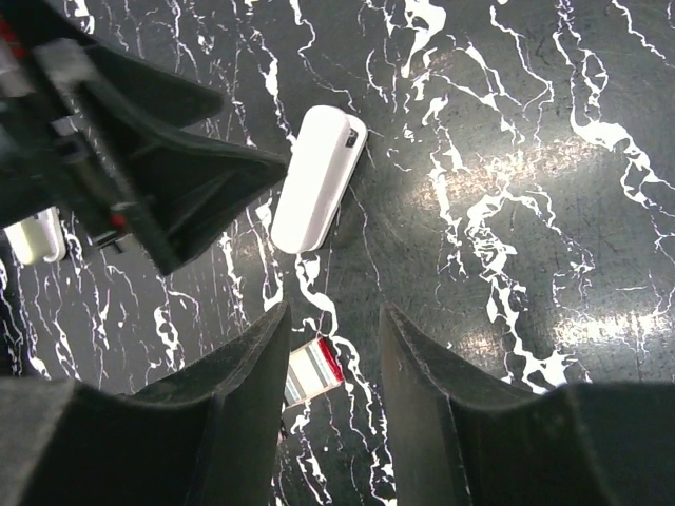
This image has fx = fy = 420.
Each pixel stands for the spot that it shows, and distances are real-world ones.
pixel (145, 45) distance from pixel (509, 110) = 33.4 cm
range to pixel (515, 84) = 26.4 cm
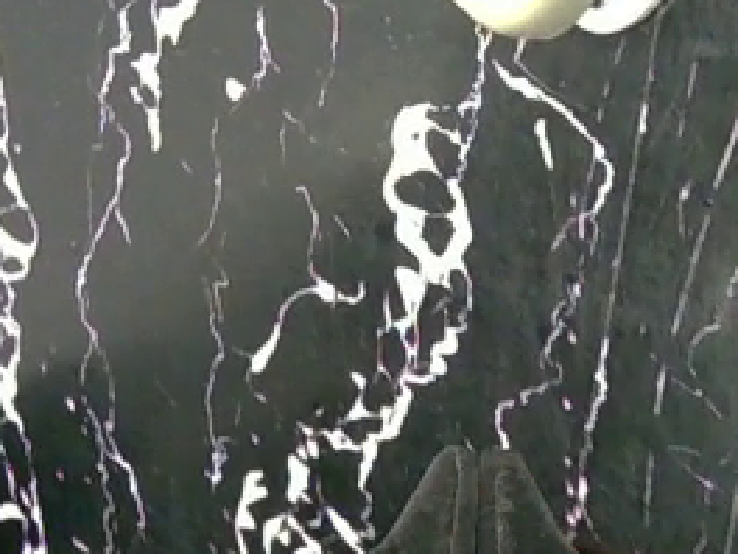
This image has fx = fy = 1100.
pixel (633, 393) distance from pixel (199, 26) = 14.9 cm
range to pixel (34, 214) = 35.7 cm
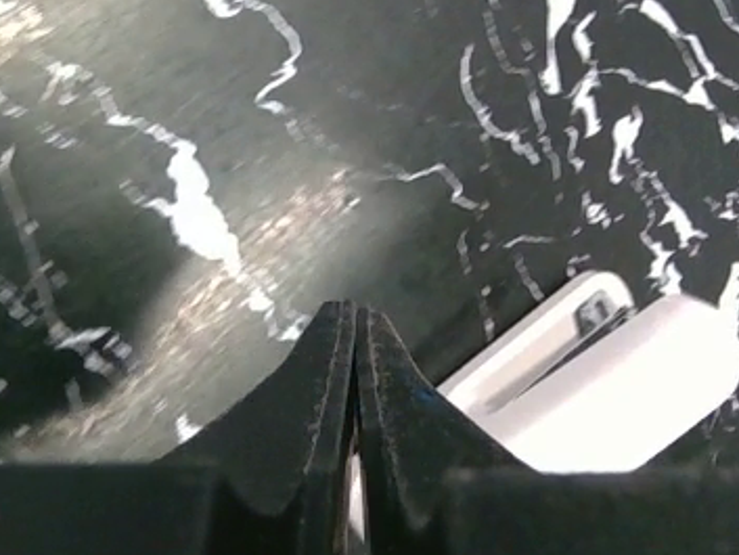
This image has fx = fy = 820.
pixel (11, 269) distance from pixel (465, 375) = 11.9 cm
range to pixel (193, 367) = 19.7 cm
